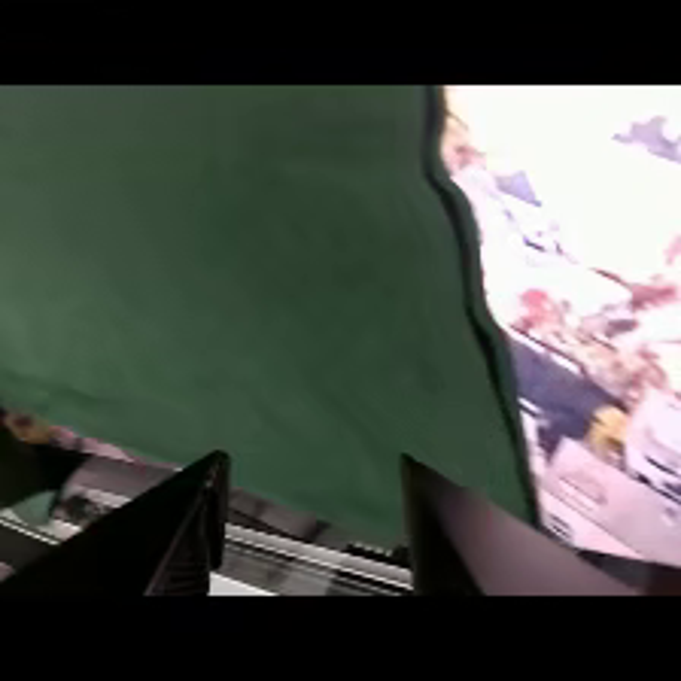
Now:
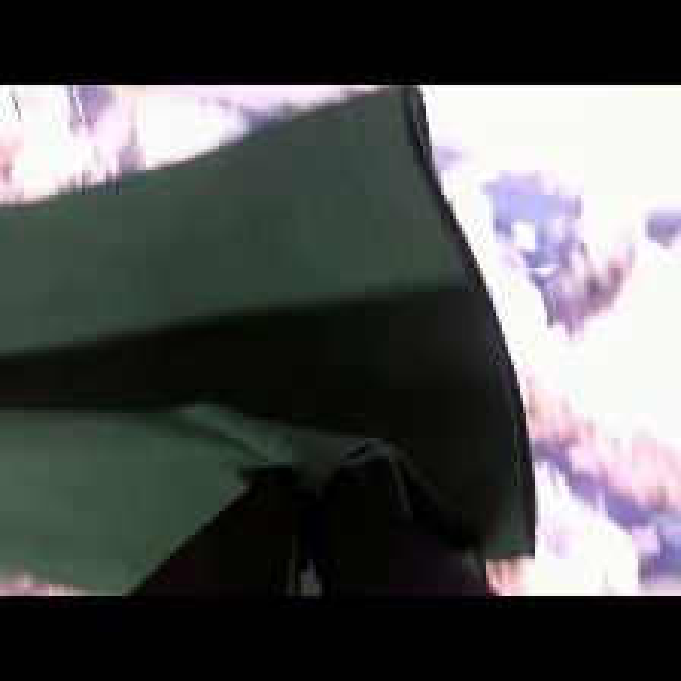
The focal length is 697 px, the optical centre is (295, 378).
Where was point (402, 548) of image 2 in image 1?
on the gripper
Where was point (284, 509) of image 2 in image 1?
on the gripper
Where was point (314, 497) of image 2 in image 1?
on the gripper
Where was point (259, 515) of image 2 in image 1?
on the gripper
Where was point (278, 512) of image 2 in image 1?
on the gripper
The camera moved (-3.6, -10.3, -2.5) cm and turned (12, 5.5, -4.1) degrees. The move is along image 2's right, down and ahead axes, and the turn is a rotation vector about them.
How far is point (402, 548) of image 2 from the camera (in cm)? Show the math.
Same point in image 1: it moves with the camera, so can't triangulate
Depth by eye ≈ 11.3 cm
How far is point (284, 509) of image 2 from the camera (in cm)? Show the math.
Same point in image 1: it moves with the camera, so can't triangulate
Depth by eye ≈ 12.9 cm
